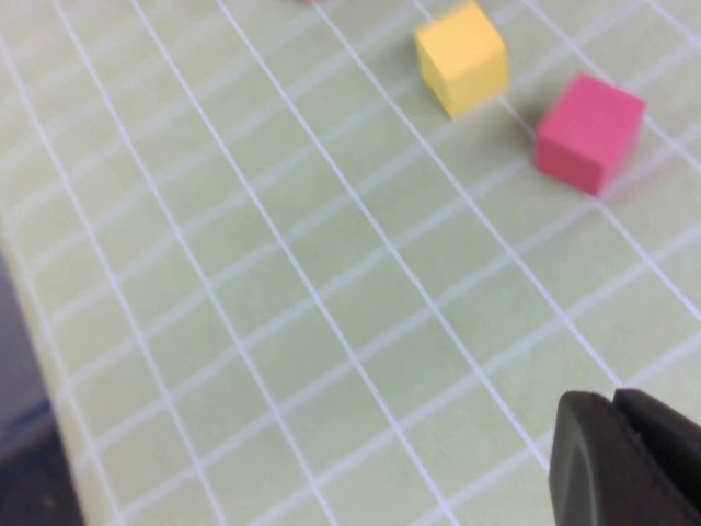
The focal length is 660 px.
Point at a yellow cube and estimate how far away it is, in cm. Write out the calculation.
Position in the image: (462, 57)
Opposite edges: (424, 80), (502, 38)
Size in the image = √((502 - 424)² + (80 - 38)²) = 89 px
Physical size ≈ 4.9 cm
Distance from the camera = focal length · physical size / size in the image = 660 · 4.9 / 89 = 36.3 cm
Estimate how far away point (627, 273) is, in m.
0.311
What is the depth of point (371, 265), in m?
0.343
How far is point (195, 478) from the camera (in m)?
0.326
